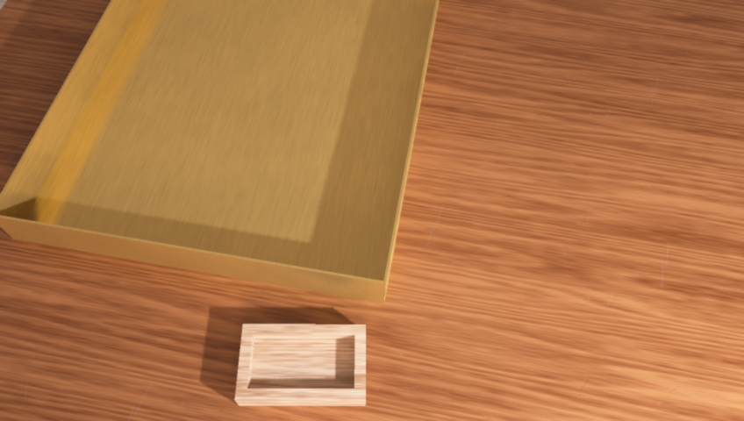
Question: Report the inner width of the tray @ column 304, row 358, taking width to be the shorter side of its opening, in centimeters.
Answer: 3.4 centimeters

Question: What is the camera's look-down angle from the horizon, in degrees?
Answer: 60°

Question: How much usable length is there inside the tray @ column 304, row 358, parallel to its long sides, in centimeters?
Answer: 6.4 centimeters

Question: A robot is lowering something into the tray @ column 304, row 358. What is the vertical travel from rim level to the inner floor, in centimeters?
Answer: 0.8 centimeters

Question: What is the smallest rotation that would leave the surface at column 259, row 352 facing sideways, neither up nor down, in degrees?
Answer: 90°

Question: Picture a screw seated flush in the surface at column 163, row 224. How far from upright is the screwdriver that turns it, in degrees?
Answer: 0°

